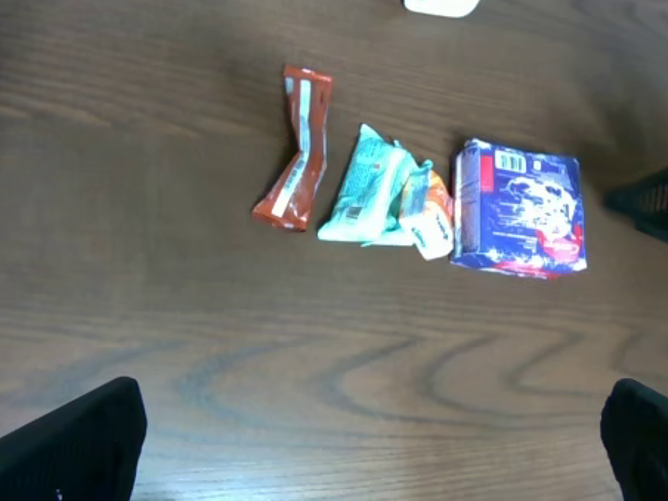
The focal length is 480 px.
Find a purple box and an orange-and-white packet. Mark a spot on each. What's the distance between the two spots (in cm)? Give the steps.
Purple box: at (519, 197), depth ≈ 45.9 cm
Orange-and-white packet: at (426, 200), depth ≈ 43.0 cm
Difference across the image ≈ 9.2 cm
Depth difference = 45.9 − 43.0 = 2.9 cm
Distance = √(difference across the image² + depth difference²) = √(9.2² + 2.9²) = 9.6 cm
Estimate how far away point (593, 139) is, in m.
0.59
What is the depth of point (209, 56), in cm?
45.3
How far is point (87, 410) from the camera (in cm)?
7.8
